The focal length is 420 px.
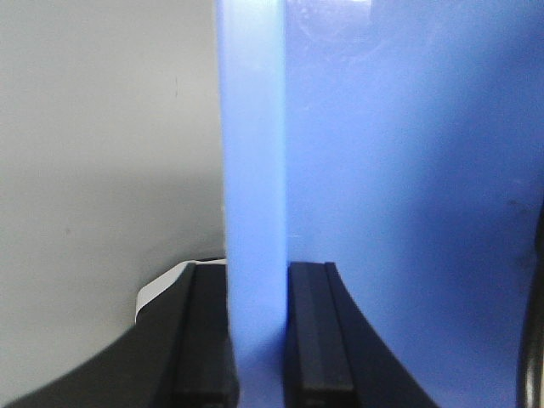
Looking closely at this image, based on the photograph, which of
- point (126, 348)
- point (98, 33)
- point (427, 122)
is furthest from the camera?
point (98, 33)

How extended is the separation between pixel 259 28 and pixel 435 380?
18.2cm

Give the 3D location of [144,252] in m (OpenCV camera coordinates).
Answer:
(-0.298, 0.172, 1.069)

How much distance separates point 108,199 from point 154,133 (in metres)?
0.195

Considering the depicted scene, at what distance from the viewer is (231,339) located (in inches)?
3.50

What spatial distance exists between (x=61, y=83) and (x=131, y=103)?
0.529 ft

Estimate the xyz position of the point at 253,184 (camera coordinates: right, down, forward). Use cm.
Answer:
(-0.2, 0.0, 8.5)

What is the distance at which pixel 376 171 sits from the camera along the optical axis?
0.579 ft

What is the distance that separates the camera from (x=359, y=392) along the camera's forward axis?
0.223ft

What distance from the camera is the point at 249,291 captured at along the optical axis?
0.293ft

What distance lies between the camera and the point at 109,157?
1.014m

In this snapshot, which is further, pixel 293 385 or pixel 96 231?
pixel 96 231

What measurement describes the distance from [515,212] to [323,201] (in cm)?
8.8

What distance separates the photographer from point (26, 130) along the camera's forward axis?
983 mm

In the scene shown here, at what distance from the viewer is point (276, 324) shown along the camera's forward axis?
0.300 ft

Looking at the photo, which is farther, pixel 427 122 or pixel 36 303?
pixel 36 303

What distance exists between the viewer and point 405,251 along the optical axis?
0.190 meters

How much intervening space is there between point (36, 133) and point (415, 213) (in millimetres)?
997

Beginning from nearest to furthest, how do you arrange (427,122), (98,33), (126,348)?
(126,348)
(427,122)
(98,33)

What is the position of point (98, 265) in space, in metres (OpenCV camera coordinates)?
(-0.403, 0.198, 1.037)

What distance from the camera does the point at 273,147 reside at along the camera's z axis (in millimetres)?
84

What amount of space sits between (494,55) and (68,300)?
108.2 centimetres

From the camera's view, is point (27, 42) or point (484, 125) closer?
point (484, 125)
